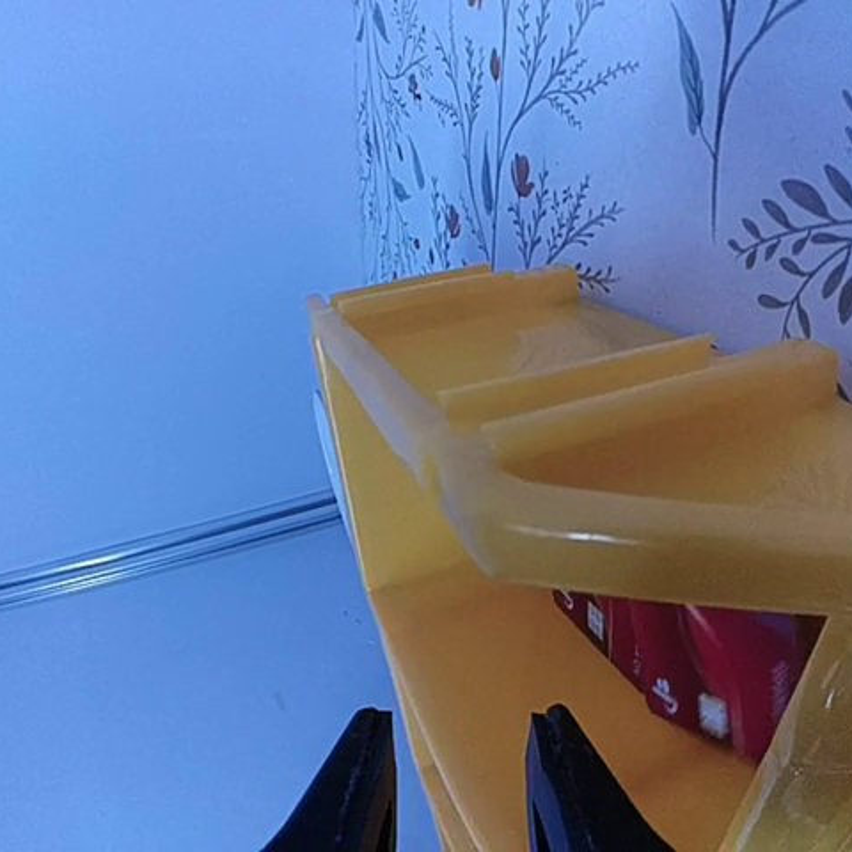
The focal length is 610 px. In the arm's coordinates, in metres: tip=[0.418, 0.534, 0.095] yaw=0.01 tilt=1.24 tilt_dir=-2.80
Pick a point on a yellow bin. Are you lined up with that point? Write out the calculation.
Yellow bin: at (533, 439)
Where the gripper would land if lowered straight down: (806, 571)
Offset right in the image ≈ -0.012 m
Offset up in the image ≈ 0.052 m
Image right, in the arm's axes = (cos(yaw), sin(yaw)) = (cos(0.01), sin(0.01)) = (1.000, 0.010)
Image up, in the arm's axes = (-sin(yaw), cos(yaw)) = (-0.010, 1.000)
Move = offset right · image right + offset up · image up = -0.012 · (1.000, 0.010) + 0.052 · (-0.010, 1.000) = (-0.013, 0.052) m
Target = tip + move = (0.418, 0.534) + (-0.013, 0.052) = (0.405, 0.586) m
Length of the move = √((-0.013)² + 0.052²) = 0.054 m
Lined up (within 0.02 m)? 0.054 ≥ 0.02, so no
